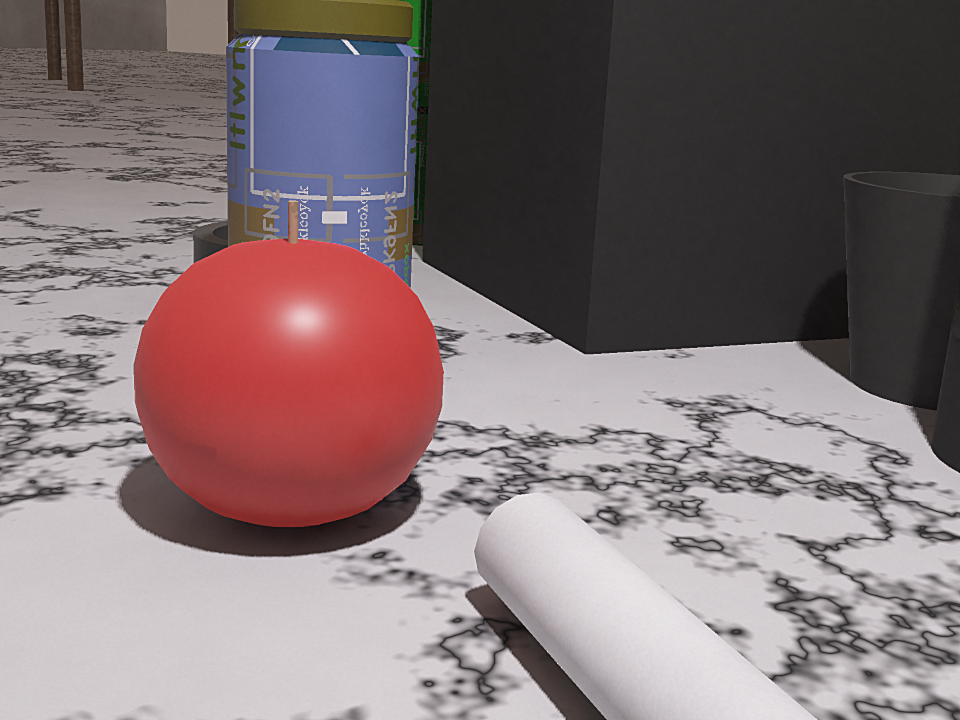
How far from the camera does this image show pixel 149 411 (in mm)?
263

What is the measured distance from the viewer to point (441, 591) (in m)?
0.257

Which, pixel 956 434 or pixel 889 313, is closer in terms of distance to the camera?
pixel 956 434

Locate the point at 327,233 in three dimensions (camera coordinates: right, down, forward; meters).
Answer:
(-0.057, -0.047, 0.419)

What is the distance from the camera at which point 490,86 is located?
53.7cm

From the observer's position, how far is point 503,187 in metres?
0.530

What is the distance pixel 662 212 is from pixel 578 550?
261mm

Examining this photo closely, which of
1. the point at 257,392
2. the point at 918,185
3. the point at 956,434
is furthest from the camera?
the point at 918,185

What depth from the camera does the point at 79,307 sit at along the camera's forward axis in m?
0.495

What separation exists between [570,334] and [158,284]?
0.688 ft

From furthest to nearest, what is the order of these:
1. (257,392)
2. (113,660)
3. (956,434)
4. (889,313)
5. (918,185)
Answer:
(918,185), (889,313), (956,434), (257,392), (113,660)

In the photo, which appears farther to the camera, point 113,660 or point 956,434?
point 956,434

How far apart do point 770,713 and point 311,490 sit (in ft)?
0.406

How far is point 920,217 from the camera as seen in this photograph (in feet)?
1.283

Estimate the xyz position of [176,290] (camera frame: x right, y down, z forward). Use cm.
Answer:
(-7.2, -1.7, 26.7)

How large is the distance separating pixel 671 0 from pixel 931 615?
0.267 metres

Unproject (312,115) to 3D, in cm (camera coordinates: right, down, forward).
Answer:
(-6.1, -8.9, 40.7)

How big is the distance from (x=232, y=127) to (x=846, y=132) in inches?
10.18

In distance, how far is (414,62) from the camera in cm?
42.9

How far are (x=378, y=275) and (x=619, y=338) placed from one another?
0.695 feet

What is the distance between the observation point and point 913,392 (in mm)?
415

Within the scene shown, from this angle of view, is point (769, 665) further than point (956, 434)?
No

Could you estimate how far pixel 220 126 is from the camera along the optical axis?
4.768ft
